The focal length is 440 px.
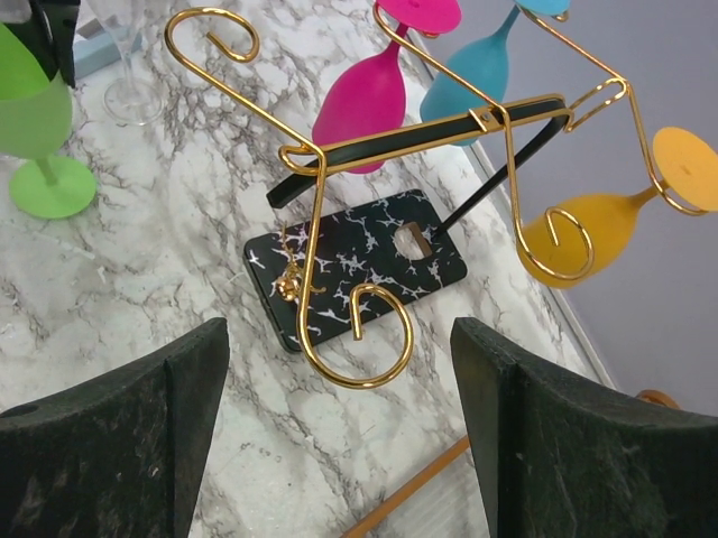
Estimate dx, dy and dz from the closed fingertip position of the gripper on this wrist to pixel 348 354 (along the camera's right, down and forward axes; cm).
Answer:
(-0.8, 7.8, 35.8)

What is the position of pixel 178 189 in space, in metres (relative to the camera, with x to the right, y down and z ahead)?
(-0.212, -0.094, 0.512)

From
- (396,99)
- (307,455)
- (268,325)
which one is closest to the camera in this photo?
(396,99)

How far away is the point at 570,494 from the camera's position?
0.232 ft

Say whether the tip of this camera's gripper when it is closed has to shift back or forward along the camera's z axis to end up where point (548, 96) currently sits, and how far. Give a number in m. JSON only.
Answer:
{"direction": "forward", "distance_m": 0.193}

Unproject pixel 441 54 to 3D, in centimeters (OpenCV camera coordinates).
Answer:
(13.4, -36.3, 73.4)

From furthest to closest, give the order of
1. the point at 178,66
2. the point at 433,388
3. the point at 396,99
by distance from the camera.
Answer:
the point at 178,66, the point at 433,388, the point at 396,99

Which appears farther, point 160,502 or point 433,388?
point 433,388

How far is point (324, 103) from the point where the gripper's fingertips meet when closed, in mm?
327

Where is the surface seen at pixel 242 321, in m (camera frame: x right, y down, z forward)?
(-0.129, 0.055, 0.481)

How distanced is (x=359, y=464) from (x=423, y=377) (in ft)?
0.411

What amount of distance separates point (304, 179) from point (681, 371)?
0.547m

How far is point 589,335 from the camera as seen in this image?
0.638 meters

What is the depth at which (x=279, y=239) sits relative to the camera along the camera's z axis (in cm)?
51.0

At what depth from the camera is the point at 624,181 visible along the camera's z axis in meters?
0.541

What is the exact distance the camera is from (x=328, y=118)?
41.7cm

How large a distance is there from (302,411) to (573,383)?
1.352ft

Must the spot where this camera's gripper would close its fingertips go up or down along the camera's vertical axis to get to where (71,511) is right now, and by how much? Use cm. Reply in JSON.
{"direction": "down", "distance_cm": 1.9}

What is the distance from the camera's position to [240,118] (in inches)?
22.70

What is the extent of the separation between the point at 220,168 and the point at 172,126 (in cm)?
8.0

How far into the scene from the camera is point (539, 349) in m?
0.600

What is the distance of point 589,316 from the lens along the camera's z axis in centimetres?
63.4

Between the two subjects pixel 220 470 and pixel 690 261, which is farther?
pixel 690 261

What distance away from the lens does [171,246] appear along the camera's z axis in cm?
48.5

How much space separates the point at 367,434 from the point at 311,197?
0.295 metres

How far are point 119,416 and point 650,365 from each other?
2.164 feet

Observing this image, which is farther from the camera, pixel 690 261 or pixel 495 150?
pixel 495 150
